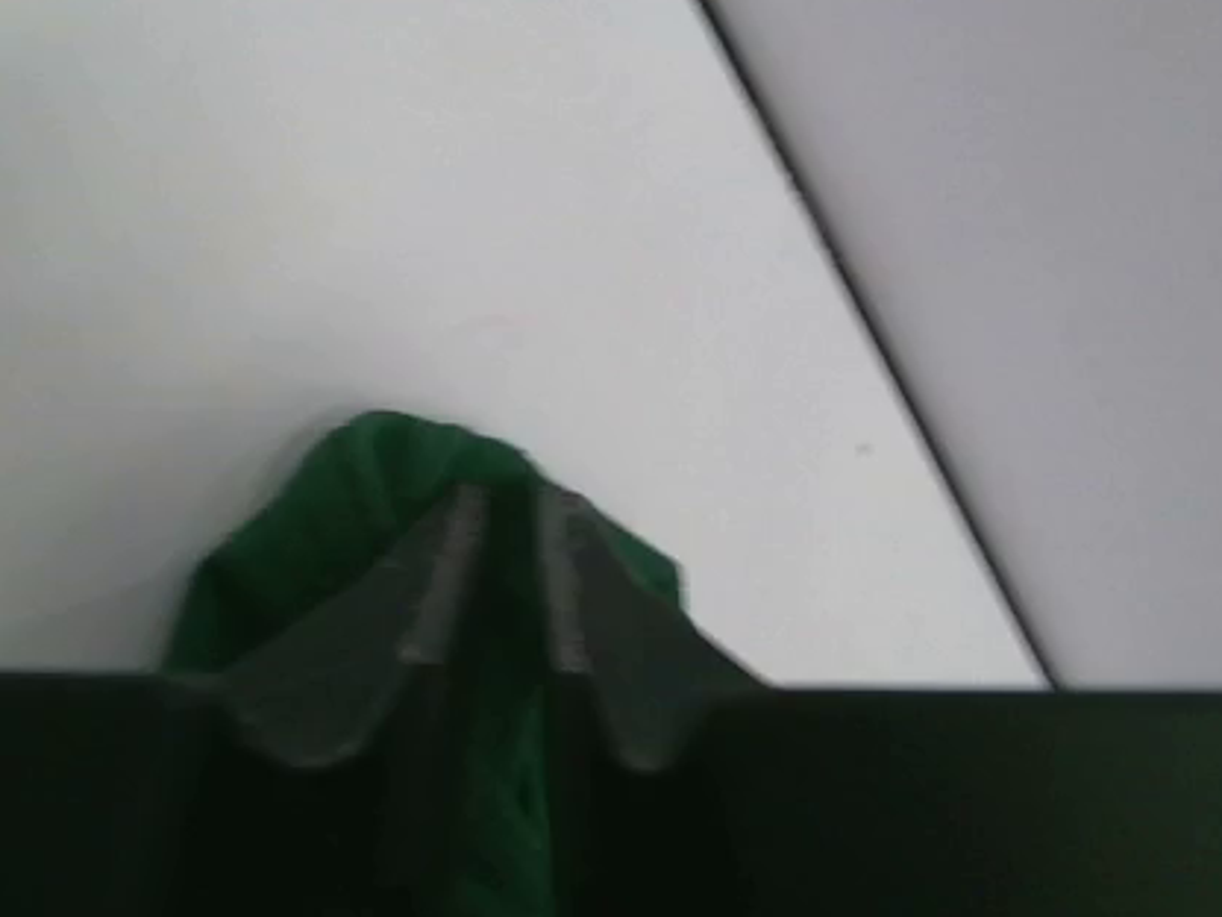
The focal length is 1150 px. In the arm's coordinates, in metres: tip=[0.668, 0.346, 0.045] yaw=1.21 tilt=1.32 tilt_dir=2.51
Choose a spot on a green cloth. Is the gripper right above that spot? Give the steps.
Green cloth: at (345, 492)
Where the gripper would land: (465, 523)
Error right in the image ≈ -0.021 m
Error up in the image ≈ -0.001 m
Image right, in the arm's axes = (cos(yaw), sin(yaw)) = (cos(1.21), sin(1.21)) = (0.353, 0.936)
Image up, in the arm's axes = (-sin(yaw), cos(yaw)) = (-0.936, 0.353)
Move = error right × image right + error up × image up = -0.021 × (0.353, 0.936) + (-0.001) × (-0.936, 0.353) = (-0.006, -0.020) m
New position = tip + move = (0.668, 0.346) + (-0.006, -0.020) = (0.662, 0.326) m
Length of the move = √((-0.006)² + (-0.020)²) = 0.021 m
Lined up (within 0.02 m)? 0.021 ≥ 0.02, so no
